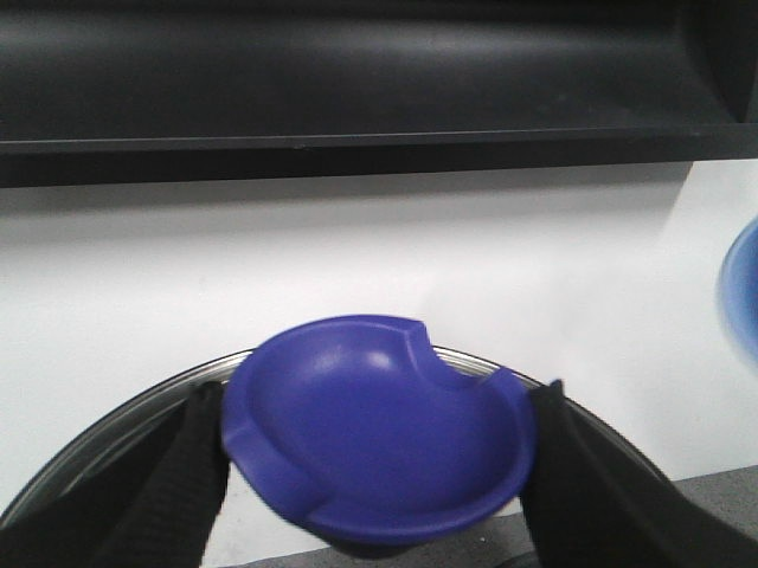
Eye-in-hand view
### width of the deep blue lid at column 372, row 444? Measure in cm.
I'd put it at 5.3 cm.

